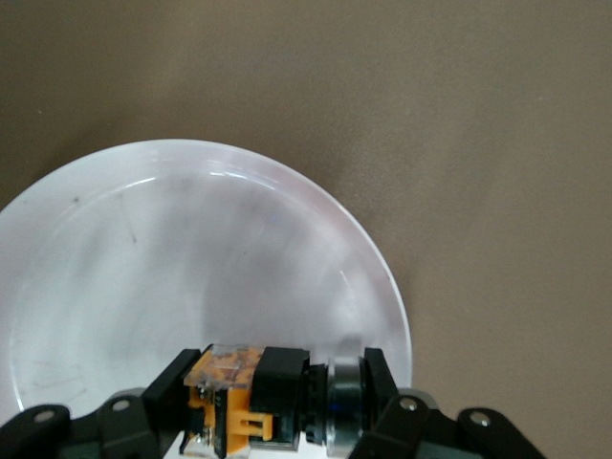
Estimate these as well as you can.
Please estimate how far point [99, 219] lies from point [353, 159].
A. 50cm
B. 11cm
C. 23cm
D. 5cm
B
Can you measure point [160, 225] to point [291, 121]?
A. 11cm
B. 7cm
B
how far is it point [125, 365] to point [66, 320]
A. 2cm
B. 1cm
C. 3cm
C
